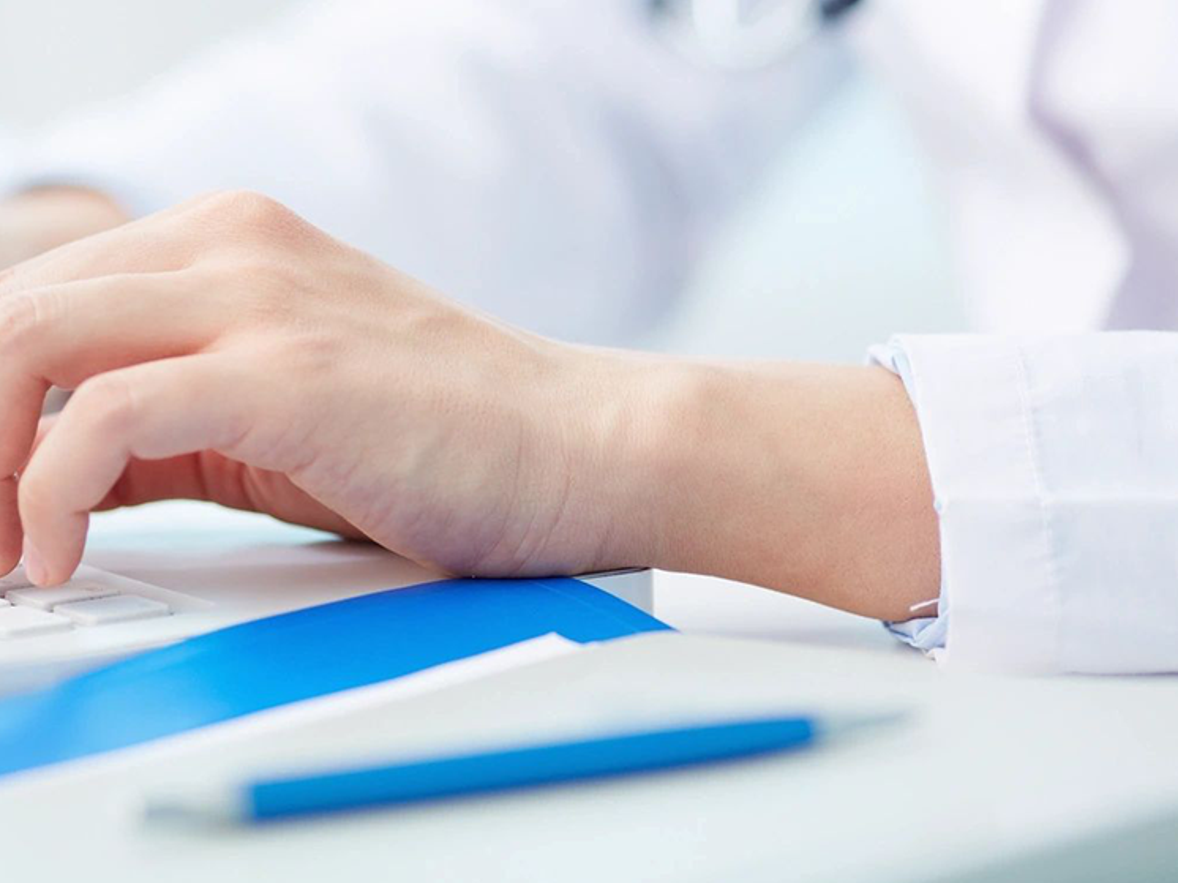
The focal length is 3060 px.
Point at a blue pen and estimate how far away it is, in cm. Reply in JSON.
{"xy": [504, 768], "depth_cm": 56.2}
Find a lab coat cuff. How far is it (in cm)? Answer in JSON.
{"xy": [981, 501], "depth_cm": 66.4}
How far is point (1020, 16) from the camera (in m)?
0.95
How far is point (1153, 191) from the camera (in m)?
0.98
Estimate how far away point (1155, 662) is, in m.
0.65
